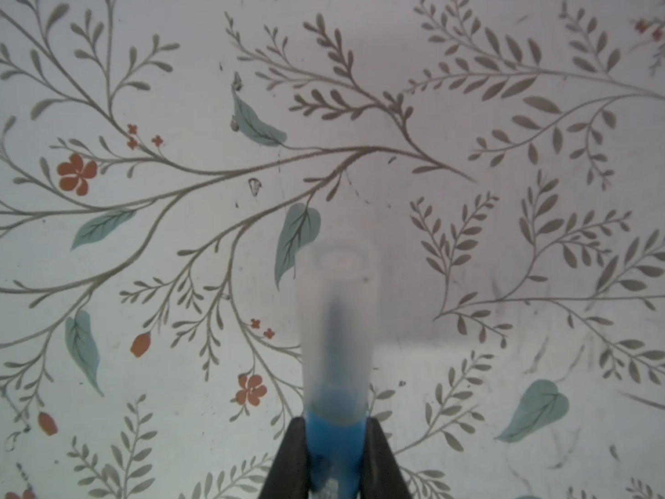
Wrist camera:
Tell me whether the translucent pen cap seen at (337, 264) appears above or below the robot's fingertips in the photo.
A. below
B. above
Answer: B
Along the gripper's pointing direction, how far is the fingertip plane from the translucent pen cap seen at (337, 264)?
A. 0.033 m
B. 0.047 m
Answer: B
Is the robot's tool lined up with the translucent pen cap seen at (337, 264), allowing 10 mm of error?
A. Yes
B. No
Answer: B
